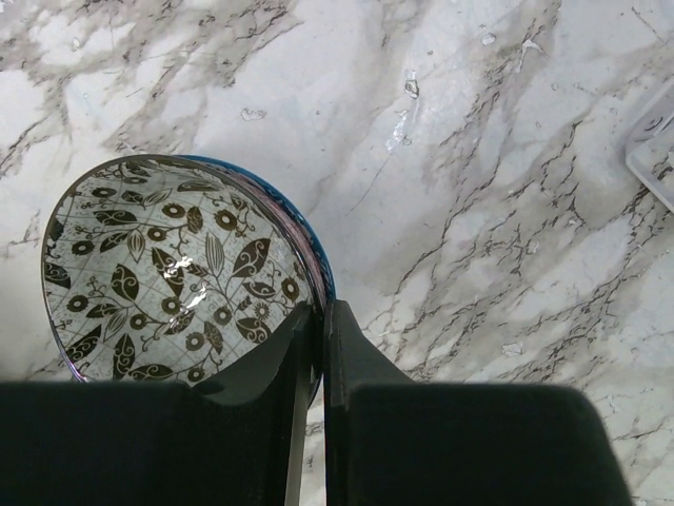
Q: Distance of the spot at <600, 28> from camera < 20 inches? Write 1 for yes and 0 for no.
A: 1
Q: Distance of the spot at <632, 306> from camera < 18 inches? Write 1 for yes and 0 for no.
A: 1
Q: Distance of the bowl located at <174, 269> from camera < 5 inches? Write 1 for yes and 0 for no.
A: 0
